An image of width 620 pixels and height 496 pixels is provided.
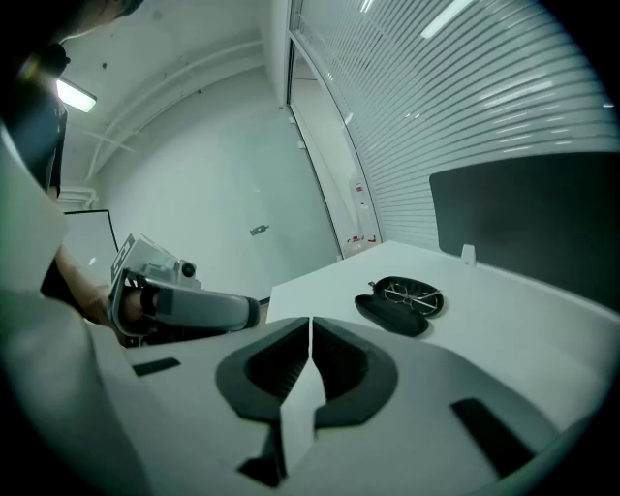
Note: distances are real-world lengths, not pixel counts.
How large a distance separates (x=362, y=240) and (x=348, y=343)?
167.4 centimetres

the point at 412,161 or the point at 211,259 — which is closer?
the point at 412,161

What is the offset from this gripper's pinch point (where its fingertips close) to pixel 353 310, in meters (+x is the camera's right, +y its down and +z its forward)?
(0.105, 0.096, 0.212)

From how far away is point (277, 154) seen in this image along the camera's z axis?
52.91 inches

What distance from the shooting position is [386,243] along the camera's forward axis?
0.613 meters

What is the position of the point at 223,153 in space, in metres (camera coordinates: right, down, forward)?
(-0.945, -1.005, 1.276)

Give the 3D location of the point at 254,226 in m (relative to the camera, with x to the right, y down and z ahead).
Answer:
(-0.581, -0.212, 1.430)

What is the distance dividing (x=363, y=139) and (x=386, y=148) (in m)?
0.141

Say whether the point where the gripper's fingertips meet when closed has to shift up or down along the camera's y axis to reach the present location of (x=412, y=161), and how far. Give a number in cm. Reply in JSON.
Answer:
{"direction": "up", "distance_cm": 33.0}

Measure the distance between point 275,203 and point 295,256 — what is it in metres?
0.576

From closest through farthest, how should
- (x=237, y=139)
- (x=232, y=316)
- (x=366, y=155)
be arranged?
(x=232, y=316), (x=366, y=155), (x=237, y=139)

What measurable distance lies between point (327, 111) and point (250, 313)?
2226 millimetres

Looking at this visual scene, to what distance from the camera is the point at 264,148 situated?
4.330 feet

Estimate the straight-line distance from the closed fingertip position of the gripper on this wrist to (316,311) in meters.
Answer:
0.275

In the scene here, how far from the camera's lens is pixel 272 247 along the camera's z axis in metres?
1.479

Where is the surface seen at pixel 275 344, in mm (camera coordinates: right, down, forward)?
(-19, 51, 68)

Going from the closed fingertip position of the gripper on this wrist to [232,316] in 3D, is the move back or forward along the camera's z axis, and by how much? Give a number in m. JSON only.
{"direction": "back", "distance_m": 0.022}

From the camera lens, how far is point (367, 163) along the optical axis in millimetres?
591

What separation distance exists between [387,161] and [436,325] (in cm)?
55.3

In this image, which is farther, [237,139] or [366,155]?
[237,139]

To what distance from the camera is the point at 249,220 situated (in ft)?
4.650

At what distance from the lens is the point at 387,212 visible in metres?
0.596

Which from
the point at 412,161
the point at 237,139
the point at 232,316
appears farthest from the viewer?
the point at 237,139

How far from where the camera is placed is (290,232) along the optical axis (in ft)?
4.826

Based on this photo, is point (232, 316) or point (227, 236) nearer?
point (232, 316)

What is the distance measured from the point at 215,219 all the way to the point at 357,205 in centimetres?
159.8

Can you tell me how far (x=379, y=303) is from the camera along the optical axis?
10.98 inches
